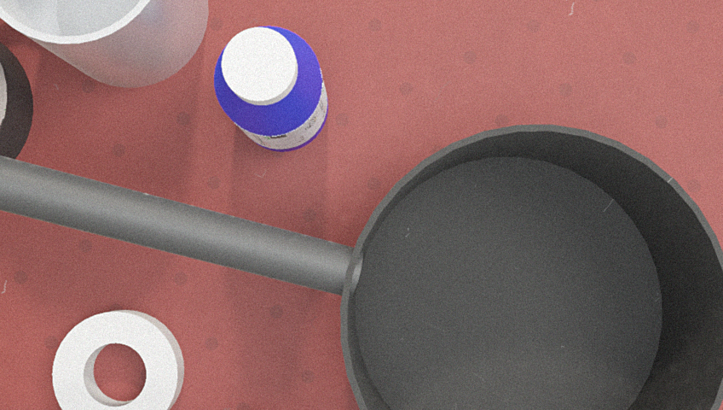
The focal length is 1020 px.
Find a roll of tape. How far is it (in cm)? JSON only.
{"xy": [130, 333], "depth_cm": 51.1}
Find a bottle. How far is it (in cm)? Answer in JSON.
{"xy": [272, 88], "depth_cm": 41.4}
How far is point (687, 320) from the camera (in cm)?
48.6
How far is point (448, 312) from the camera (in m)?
0.53
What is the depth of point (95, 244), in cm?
53.2
